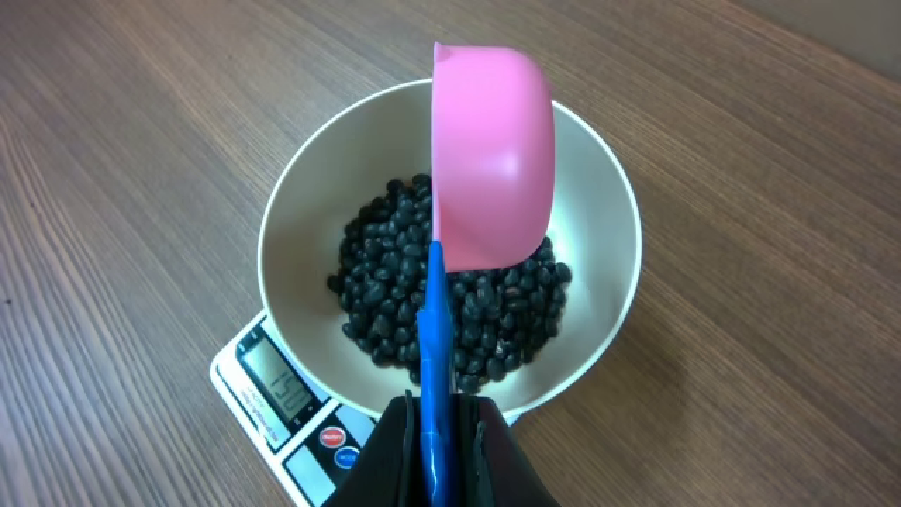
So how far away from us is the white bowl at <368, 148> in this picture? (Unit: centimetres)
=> About 25 centimetres from the camera.
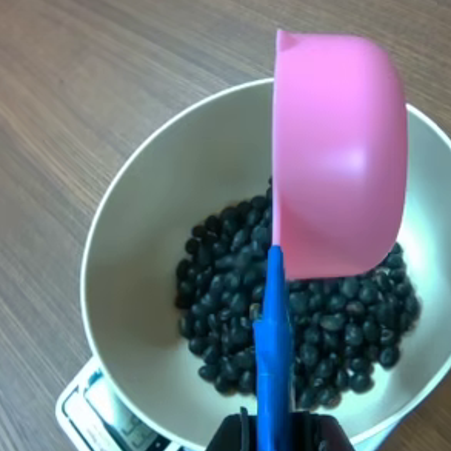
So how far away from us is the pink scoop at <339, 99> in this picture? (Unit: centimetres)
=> About 13 centimetres from the camera.
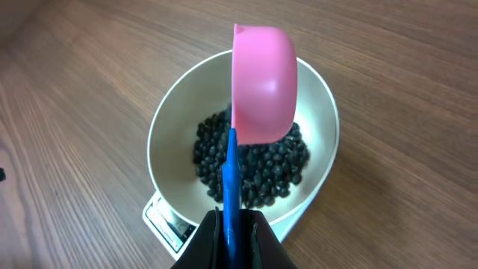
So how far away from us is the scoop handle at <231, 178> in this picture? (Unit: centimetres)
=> About 8 centimetres from the camera.
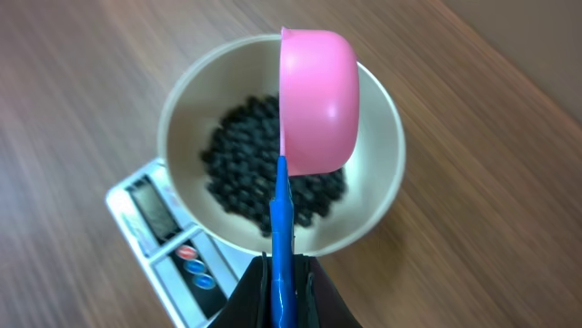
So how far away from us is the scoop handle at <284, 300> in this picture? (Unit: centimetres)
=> About 7 centimetres from the camera.
